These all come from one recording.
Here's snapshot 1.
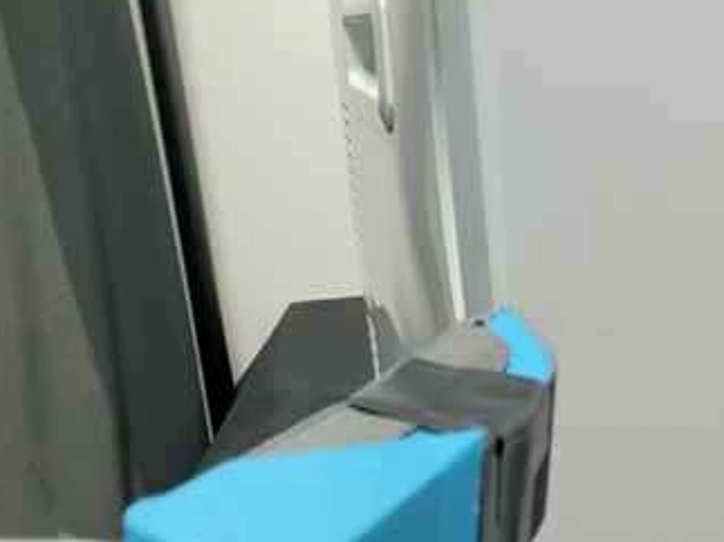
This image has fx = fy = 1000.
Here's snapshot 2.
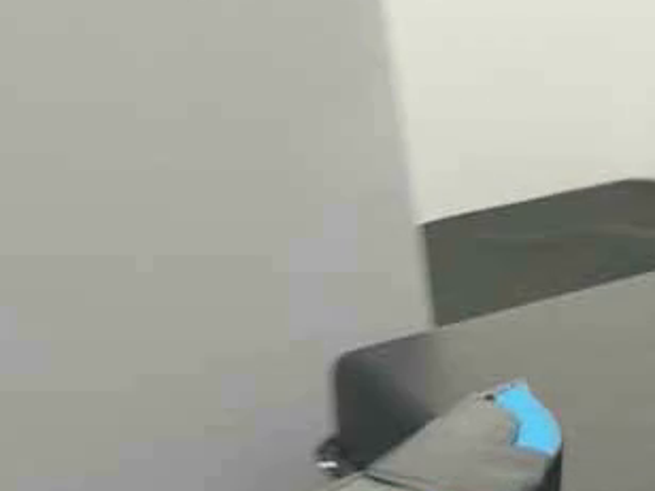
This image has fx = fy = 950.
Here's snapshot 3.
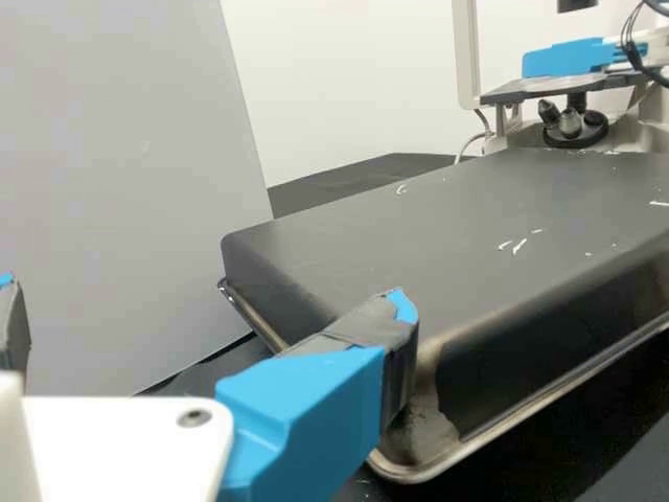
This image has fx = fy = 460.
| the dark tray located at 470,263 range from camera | 0.27 m |
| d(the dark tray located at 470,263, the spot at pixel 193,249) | 0.27 m |
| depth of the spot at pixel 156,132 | 0.40 m |
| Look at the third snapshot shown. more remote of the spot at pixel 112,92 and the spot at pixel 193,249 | the spot at pixel 193,249 |
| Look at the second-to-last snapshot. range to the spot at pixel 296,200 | 0.43 m |
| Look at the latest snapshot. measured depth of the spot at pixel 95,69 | 0.37 m |
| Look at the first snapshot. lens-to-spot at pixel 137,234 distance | 0.76 m |
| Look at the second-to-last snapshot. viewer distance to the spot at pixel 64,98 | 0.39 m |
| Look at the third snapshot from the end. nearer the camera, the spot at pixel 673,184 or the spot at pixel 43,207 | the spot at pixel 673,184 |
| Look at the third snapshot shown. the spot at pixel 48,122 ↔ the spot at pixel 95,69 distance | 0.06 m |
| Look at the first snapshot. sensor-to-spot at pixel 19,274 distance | 0.70 m |
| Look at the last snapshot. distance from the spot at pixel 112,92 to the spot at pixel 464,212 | 0.30 m |
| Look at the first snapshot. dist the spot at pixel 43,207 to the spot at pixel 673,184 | 0.57 m |
